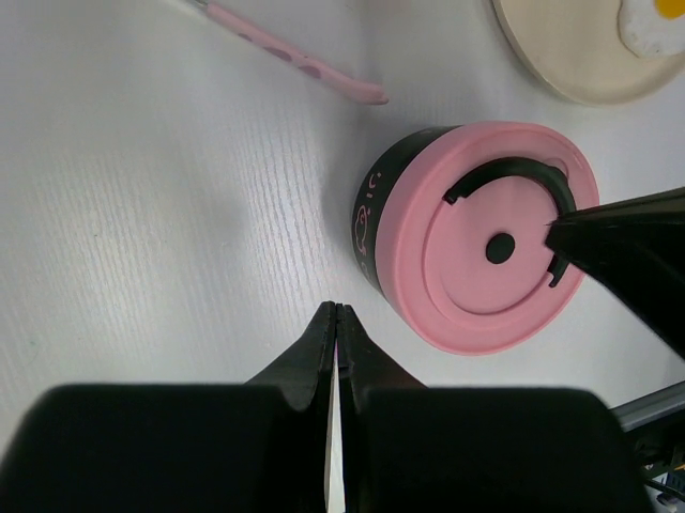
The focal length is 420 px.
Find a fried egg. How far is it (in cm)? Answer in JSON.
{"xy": [650, 24], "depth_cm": 27.5}
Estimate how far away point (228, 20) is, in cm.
20.4
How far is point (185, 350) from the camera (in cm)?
24.7
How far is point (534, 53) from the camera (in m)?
0.26
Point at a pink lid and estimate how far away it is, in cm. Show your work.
Position in the image: (472, 305)
Edge pixels: (458, 353), (508, 122)
Apparent size = √((508 − 458)² + (353 − 122)²) = 236 px
Actual size ≈ 11.7 cm
Depth = focal length × actual size ÷ apparent size = 420 × 11.7 ÷ 236 = 20.8 cm
